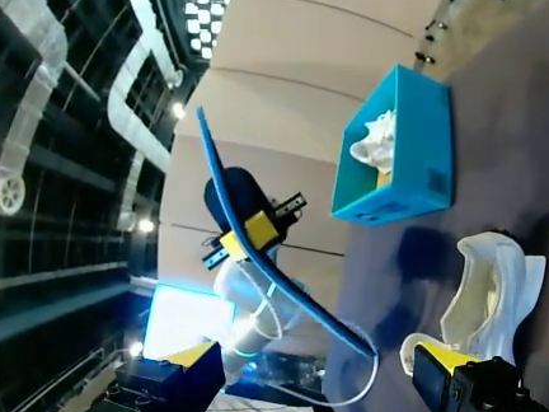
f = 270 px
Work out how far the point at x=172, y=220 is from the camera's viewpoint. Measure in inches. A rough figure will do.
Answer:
Close to 78 in.
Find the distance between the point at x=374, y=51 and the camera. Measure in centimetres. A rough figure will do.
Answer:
Its depth is about 204 cm.
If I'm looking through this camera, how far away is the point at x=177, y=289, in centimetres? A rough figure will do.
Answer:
About 188 cm from the camera.
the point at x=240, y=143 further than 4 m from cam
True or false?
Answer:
false
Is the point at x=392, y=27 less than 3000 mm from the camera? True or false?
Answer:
true
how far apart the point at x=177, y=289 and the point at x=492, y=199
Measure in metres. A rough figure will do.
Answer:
It's about 2.00 m.
